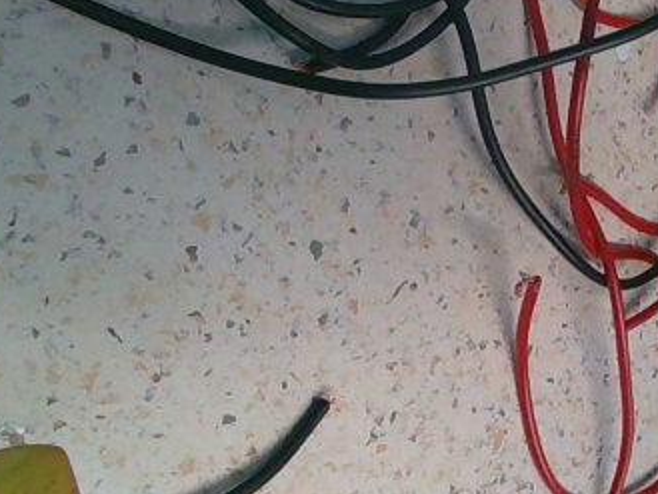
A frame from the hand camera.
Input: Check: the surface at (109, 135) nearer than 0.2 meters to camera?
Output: yep
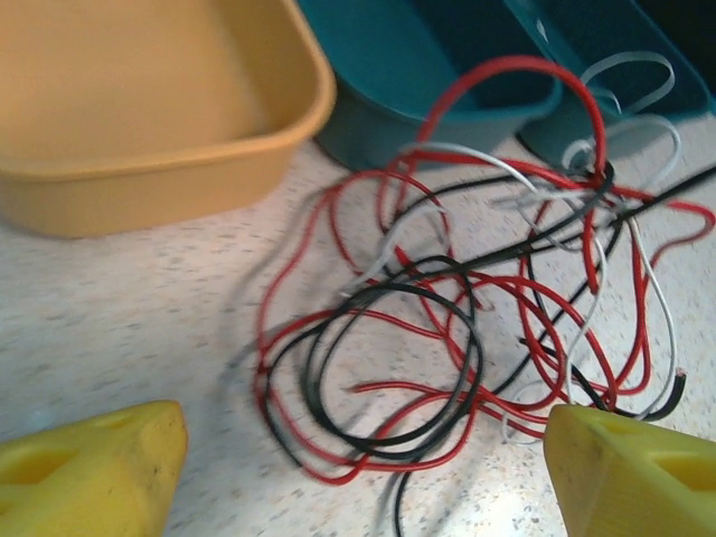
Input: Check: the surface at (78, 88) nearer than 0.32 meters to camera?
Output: yep
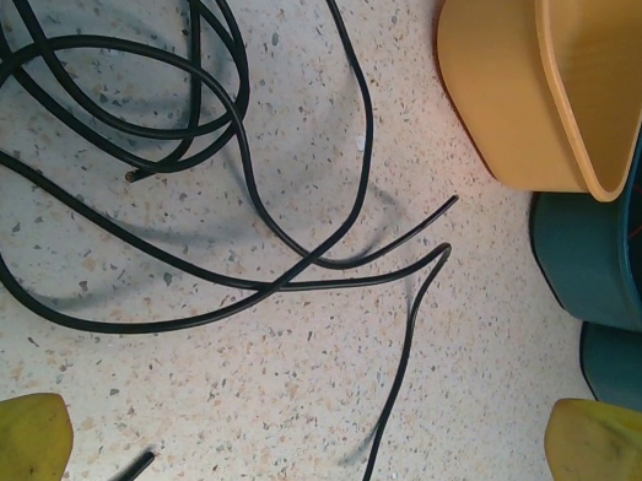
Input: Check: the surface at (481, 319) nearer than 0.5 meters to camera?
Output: yep
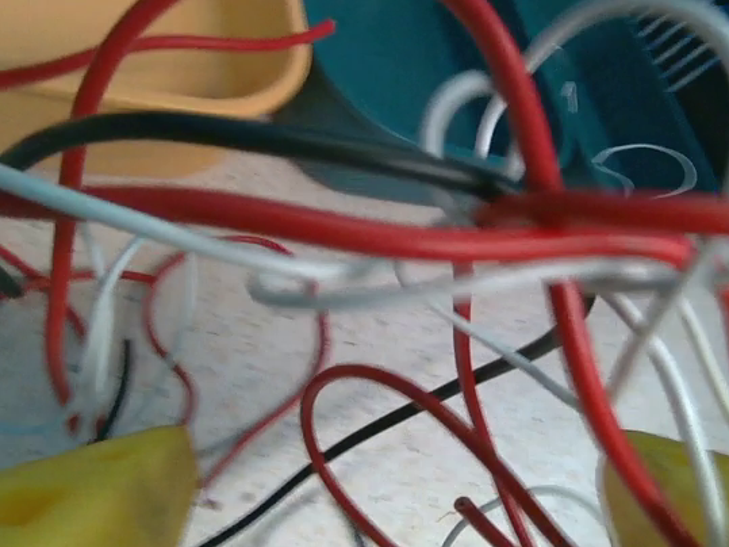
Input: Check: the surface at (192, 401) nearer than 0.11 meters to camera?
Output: nope
